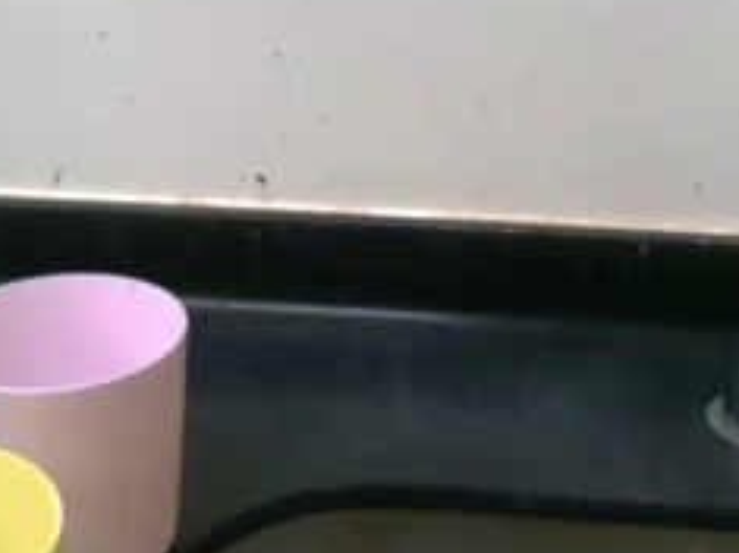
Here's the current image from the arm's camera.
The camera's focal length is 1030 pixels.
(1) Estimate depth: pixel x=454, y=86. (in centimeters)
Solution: 47.7
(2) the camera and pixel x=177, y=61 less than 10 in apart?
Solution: No
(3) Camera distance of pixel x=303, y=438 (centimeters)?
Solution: 40.1
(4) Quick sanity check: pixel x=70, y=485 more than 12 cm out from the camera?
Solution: Yes
